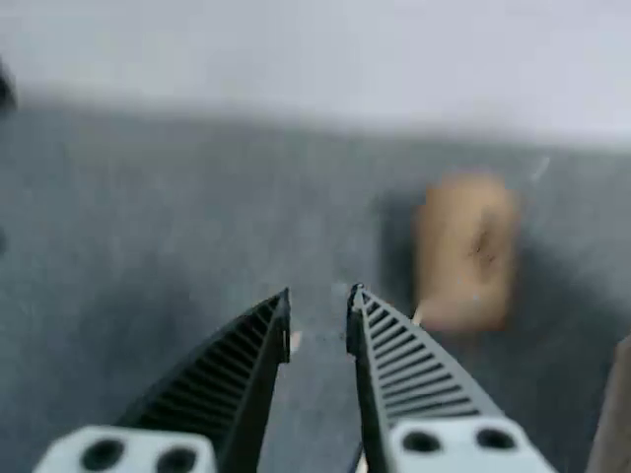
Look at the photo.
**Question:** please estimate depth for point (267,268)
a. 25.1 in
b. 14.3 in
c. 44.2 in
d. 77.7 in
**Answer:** b

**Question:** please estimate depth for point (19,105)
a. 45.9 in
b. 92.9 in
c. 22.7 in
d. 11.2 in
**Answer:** c

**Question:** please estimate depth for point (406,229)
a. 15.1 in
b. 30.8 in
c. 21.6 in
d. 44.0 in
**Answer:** a

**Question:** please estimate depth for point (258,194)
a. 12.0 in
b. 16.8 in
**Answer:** b

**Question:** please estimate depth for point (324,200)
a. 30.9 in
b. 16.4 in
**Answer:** b

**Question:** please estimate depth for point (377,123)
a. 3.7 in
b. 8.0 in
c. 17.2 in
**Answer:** c

